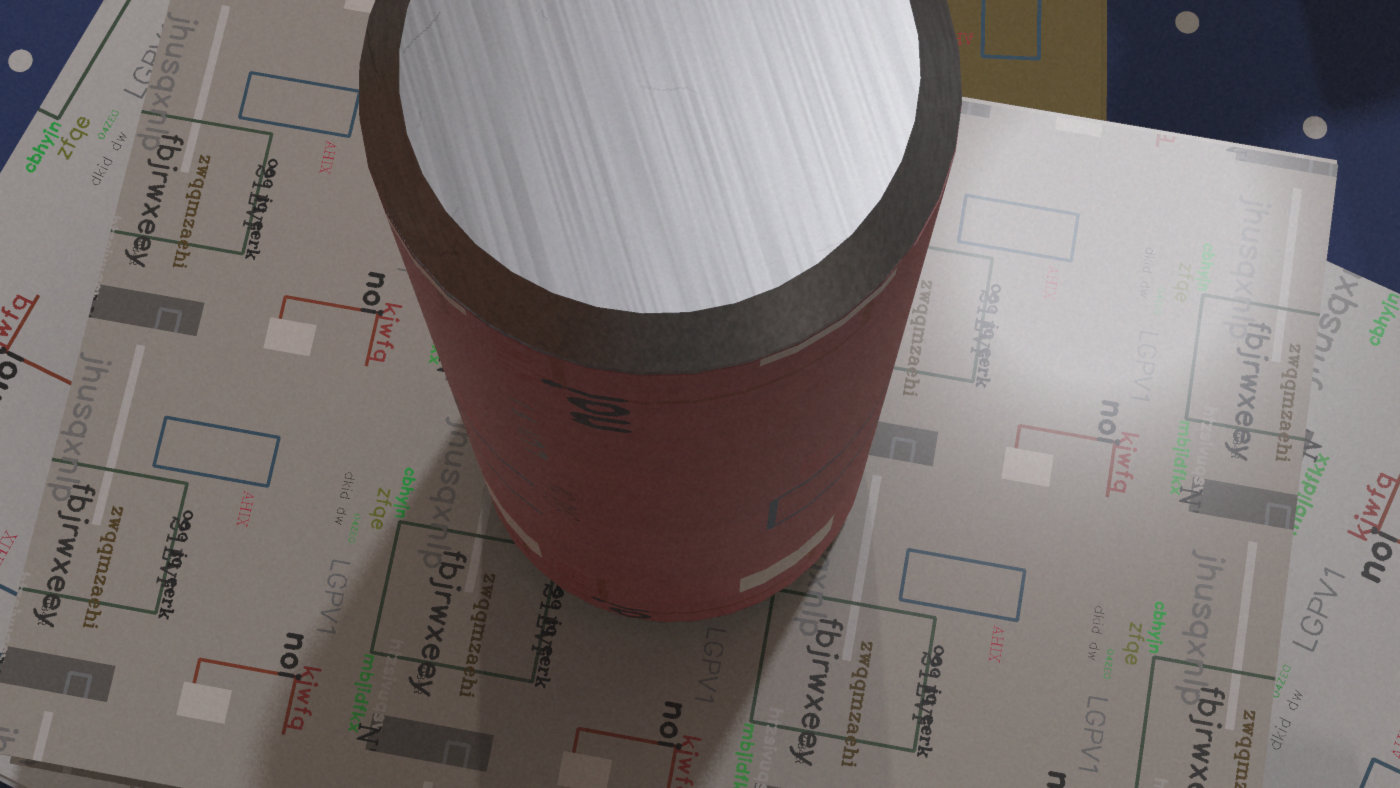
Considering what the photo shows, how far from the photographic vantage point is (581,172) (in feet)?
0.687

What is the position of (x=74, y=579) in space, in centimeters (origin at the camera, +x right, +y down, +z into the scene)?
(-8.6, 2.5, 33.6)

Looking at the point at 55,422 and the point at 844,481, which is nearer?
the point at 844,481

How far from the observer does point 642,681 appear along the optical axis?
33.3cm

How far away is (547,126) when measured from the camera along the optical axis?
0.690 ft

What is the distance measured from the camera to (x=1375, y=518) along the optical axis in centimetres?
39.0

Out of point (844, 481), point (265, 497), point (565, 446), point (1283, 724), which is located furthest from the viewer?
point (1283, 724)

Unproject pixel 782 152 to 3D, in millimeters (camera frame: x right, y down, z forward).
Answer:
(7, -21, 210)

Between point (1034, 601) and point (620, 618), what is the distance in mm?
57

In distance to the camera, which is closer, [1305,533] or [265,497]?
[265,497]

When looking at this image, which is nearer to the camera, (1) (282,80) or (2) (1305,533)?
(1) (282,80)

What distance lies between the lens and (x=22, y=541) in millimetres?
389

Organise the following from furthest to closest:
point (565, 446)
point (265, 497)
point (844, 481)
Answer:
point (265, 497) > point (844, 481) > point (565, 446)

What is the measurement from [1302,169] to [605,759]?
13.0cm

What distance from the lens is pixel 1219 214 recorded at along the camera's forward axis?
0.350m

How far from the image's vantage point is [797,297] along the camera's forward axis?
208 millimetres

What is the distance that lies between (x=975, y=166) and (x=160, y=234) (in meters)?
0.116

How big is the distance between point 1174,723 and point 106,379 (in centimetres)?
15.4

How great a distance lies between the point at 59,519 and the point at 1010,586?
13.1cm

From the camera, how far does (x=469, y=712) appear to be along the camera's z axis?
33.1cm

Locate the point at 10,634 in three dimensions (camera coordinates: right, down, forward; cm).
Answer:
(-9.4, 3.3, 33.4)

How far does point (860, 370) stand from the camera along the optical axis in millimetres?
238

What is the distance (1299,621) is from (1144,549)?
6.0 cm
